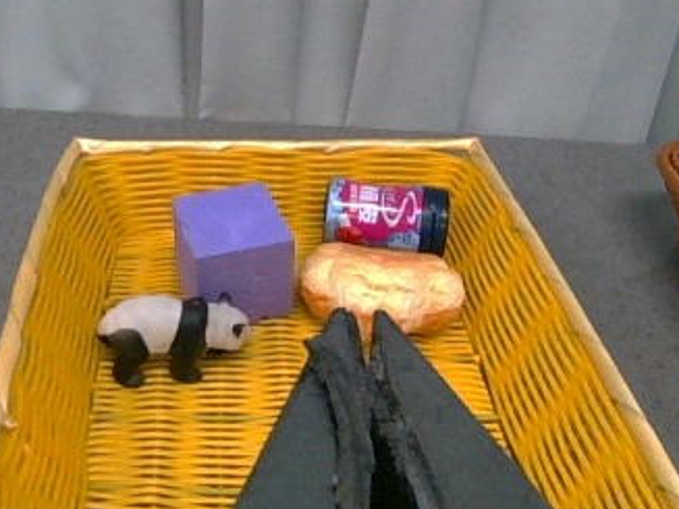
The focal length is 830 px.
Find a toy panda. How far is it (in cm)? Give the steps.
Pixel: (140, 329)
Endpoints: (109, 344), (250, 330)
Span in pixels = sqrt((250 - 109)^2 + (344 - 330)^2) = 142 px
Physical span ≈ 7.4 cm
Depth = focal length * physical span / span in pixels = 830 * 7.4 / 142 = 43.3 cm
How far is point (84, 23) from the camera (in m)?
0.665
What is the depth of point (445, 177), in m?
0.573
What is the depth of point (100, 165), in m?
0.550
